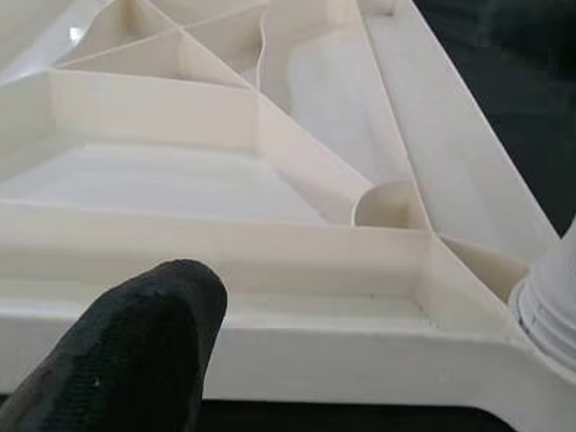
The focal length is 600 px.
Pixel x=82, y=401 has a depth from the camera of 2.6 inches.
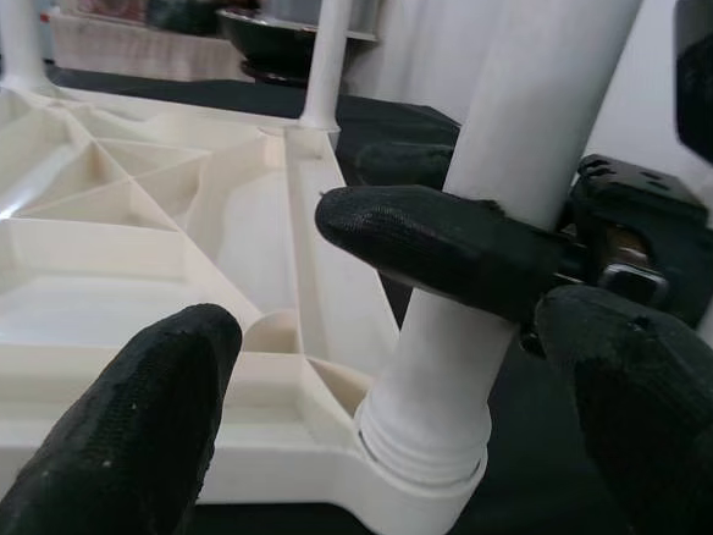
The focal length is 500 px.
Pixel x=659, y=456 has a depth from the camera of 2.6 inches.
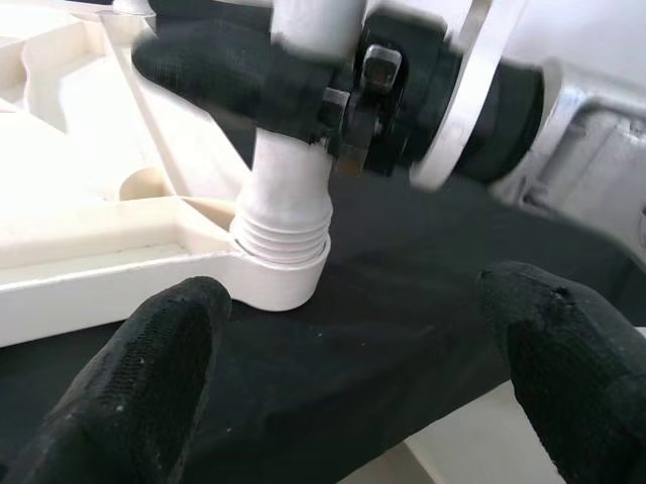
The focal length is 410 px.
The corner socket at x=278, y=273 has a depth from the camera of 8.9 inches.
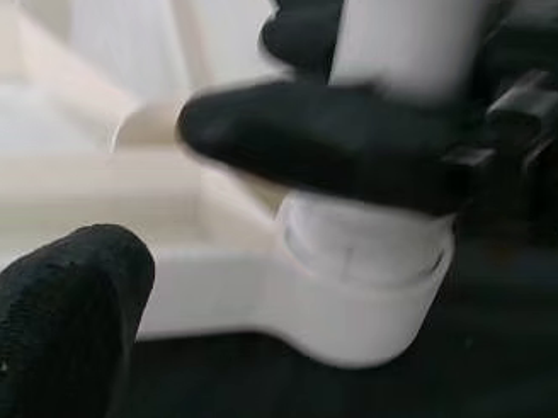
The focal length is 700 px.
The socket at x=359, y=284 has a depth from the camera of 8.2 inches.
